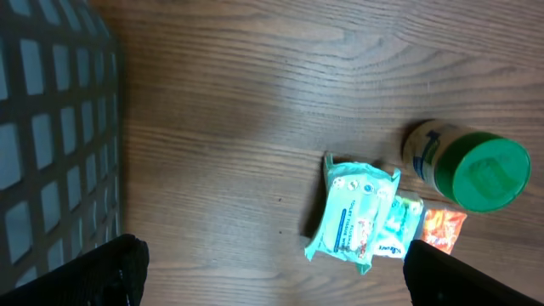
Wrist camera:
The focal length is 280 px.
(1) How far is the orange packet at (443, 223) beyond where the jaws currently end, along the gripper axis? Roughly is fine.
Solution: 7 inches
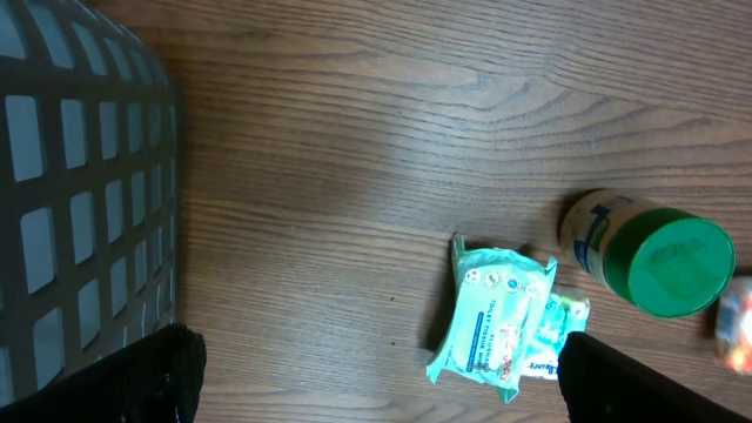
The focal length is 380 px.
(2) How far is the grey basket at (89, 107) beyond where the jaws currently end, along the gripper axis? Roughly is fine.
Solution: 3 inches
